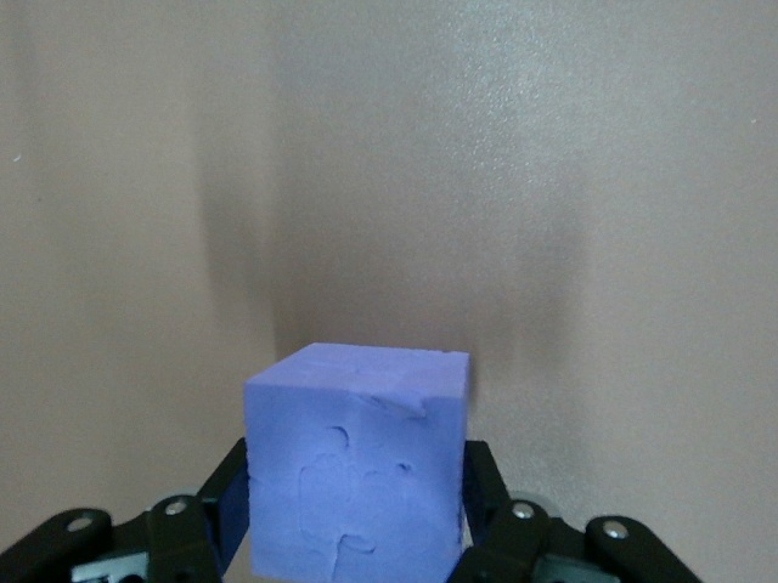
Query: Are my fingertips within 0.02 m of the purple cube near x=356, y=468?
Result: no
